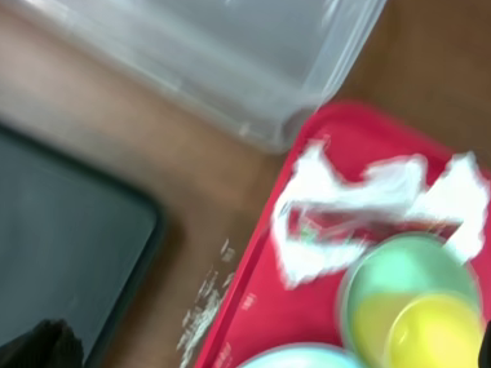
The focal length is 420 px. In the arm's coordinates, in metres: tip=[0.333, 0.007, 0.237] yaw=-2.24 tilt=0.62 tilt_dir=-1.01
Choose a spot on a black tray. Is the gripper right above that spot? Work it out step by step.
Black tray: at (14, 238)
Spot straight below the gripper: (205, 271)
Error right in the picture ~ -0.139 m
Error up in the picture ~ 0.024 m
Picture right, in the arm's axes = (cos(yaw), sin(yaw)) = (cos(-2.24), sin(-2.24)) = (-0.620, -0.784)
Picture up, in the arm's axes = (-sin(yaw), cos(yaw)) = (0.784, -0.620)
Move = error right * picture right + error up * picture up = -0.139 * (-0.620, -0.784) + 0.024 * (0.784, -0.620) = (0.105, 0.094) m
Goal = tip + move = (0.333, 0.007) + (0.105, 0.094) = (0.438, 0.101) m
Distance to move = sqrt(0.105**2 + 0.094**2) = 0.141 m
Lined up (within 0.02 m)? 0.141 >= 0.02, so no
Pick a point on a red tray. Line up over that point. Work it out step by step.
Red tray: at (270, 316)
Spot straight below the gripper: (205, 271)
Error right in the picture ~ 0.053 m
Error up in the picture ~ -0.037 m
Picture right, in the arm's axes = (cos(yaw), sin(yaw)) = (cos(-2.24), sin(-2.24)) = (-0.620, -0.784)
Picture up, in the arm's axes = (-sin(yaw), cos(yaw)) = (0.784, -0.620)
Move = error right * picture right + error up * picture up = 0.053 * (-0.620, -0.784) + (-0.037) * (0.784, -0.620) = (-0.062, -0.019) m
Goal = tip + move = (0.333, 0.007) + (-0.062, -0.019) = (0.271, -0.012) m
Distance to move = sqrt((-0.062)**2 + (-0.019)**2) = 0.065 m
Lined up to begin with (within 0.02 m)? 0.065 >= 0.02, so no
